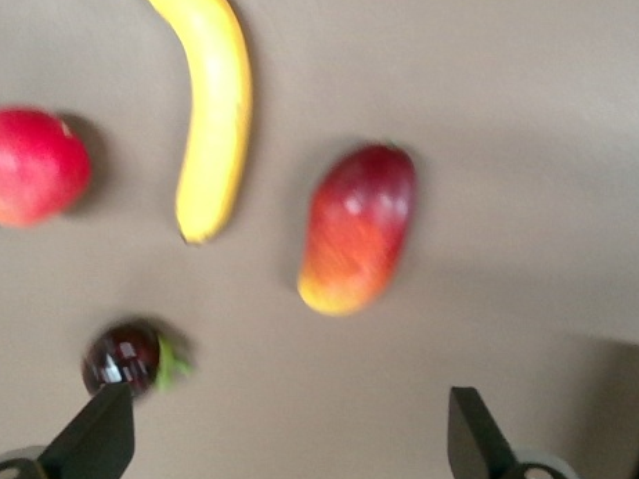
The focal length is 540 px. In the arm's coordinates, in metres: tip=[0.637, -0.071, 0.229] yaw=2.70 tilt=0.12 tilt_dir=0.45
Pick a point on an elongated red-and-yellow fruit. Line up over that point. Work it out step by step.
Elongated red-and-yellow fruit: at (358, 229)
Spot straight below the gripper: (329, 257)
Error right in the picture ≈ 0.019 m
Error up in the picture ≈ 0.020 m
Picture right, in the arm's axes = (cos(yaw), sin(yaw)) = (cos(2.70), sin(2.70)) = (-0.904, 0.427)
Picture up, in the arm's axes = (-sin(yaw), cos(yaw)) = (-0.427, -0.904)
Move = error right * picture right + error up * picture up = 0.019 * (-0.904, 0.427) + 0.020 * (-0.427, -0.904) = (-0.026, -0.010) m
Goal = tip + move = (0.637, -0.071) + (-0.026, -0.010) = (0.611, -0.081) m
Length of the move = sqrt((-0.026)^2 + (-0.010)^2) = 0.028 m
Lined up before moving (within 0.02 m)? 0.028 >= 0.02, so no
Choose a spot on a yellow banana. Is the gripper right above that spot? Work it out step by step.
Yellow banana: at (208, 103)
Spot straight below the gripper: (329, 257)
Error right in the picture ≈ -0.077 m
Error up in the picture ≈ 0.099 m
Picture right, in the arm's axes = (cos(yaw), sin(yaw)) = (cos(2.70), sin(2.70)) = (-0.904, 0.427)
Picture up, in the arm's axes = (-sin(yaw), cos(yaw)) = (-0.427, -0.904)
Move = error right * picture right + error up * picture up = -0.077 * (-0.904, 0.427) + 0.099 * (-0.427, -0.904) = (0.027, -0.122) m
Goal = tip + move = (0.637, -0.071) + (0.027, -0.122) = (0.664, -0.193) m
Length of the move = sqrt(0.027^2 + (-0.122)^2) = 0.125 m
Lined up (within 0.02 m)? 0.125 >= 0.02, so no
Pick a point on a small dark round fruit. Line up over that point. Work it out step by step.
Small dark round fruit: at (126, 360)
Spot straight below the gripper: (329, 257)
Error right in the picture ≈ -0.145 m
Error up in the picture ≈ -0.076 m
Picture right, in the arm's axes = (cos(yaw), sin(yaw)) = (cos(2.70), sin(2.70)) = (-0.904, 0.427)
Picture up, in the arm's axes = (-sin(yaw), cos(yaw)) = (-0.427, -0.904)
Move = error right * picture right + error up * picture up = -0.145 * (-0.904, 0.427) + (-0.076) * (-0.427, -0.904) = (0.164, 0.007) m
Goal = tip + move = (0.637, -0.071) + (0.164, 0.007) = (0.801, -0.064) m
Length of the move = sqrt(0.164^2 + 0.007^2) = 0.164 m
Lined up before moving (within 0.02 m)? 0.164 >= 0.02, so no
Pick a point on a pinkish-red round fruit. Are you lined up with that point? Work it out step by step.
Pinkish-red round fruit: at (20, 166)
Spot straight below the gripper: (329, 257)
Error right in the picture ≈ -0.192 m
Error up in the picture ≈ 0.063 m
Picture right, in the arm's axes = (cos(yaw), sin(yaw)) = (cos(2.70), sin(2.70)) = (-0.904, 0.427)
Picture up, in the arm's axes = (-sin(yaw), cos(yaw)) = (-0.427, -0.904)
Move = error right * picture right + error up * picture up = -0.192 * (-0.904, 0.427) + 0.063 * (-0.427, -0.904) = (0.147, -0.139) m
Goal = tip + move = (0.637, -0.071) + (0.147, -0.139) = (0.784, -0.210) m
Length of the move = sqrt(0.147^2 + (-0.139)^2) = 0.202 m
Lined up (within 0.02 m)? 0.202 >= 0.02, so no
